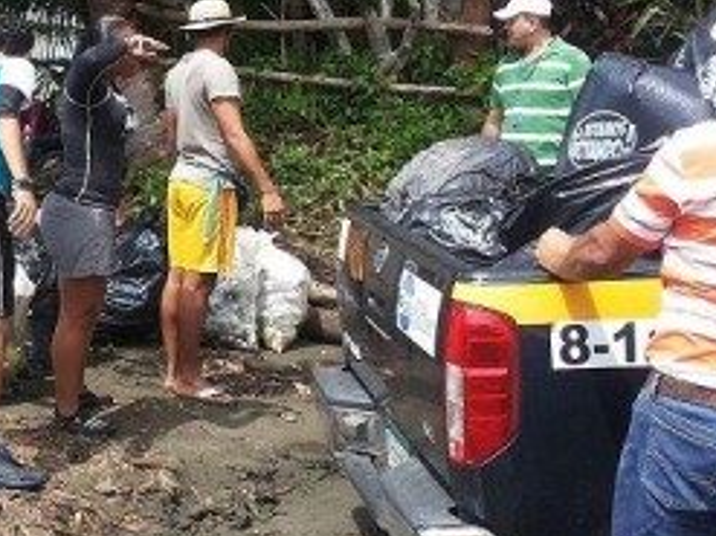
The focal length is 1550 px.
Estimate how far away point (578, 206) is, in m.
3.982
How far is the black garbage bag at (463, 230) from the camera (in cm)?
428.9
